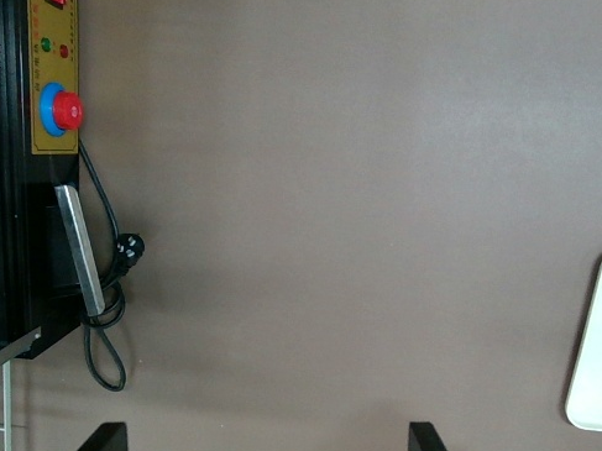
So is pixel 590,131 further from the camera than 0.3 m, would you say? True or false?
True
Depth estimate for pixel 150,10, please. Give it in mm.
572 mm, roughly.
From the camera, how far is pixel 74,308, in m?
0.594 m.
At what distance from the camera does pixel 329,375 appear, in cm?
That's 63.0 cm.
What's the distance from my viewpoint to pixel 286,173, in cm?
About 59.0 cm from the camera.
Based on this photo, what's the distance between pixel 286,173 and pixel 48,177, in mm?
About 261 mm.
